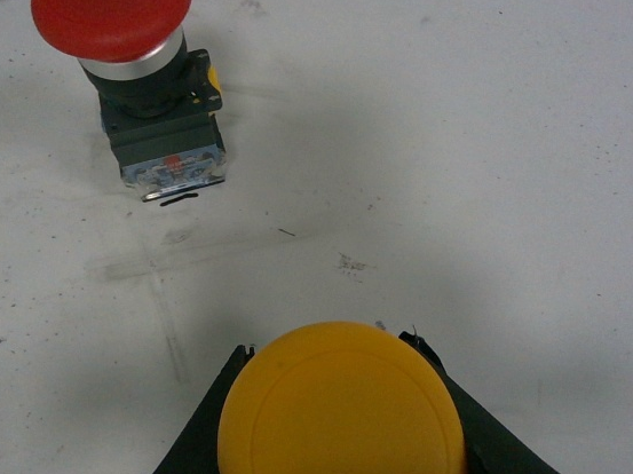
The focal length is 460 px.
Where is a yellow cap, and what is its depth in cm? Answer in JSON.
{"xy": [339, 426], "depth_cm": 6.6}
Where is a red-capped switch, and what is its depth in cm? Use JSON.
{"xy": [115, 18], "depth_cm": 10.4}
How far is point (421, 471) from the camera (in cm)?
6.4
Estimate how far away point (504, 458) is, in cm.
6.5
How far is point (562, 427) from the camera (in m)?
0.137
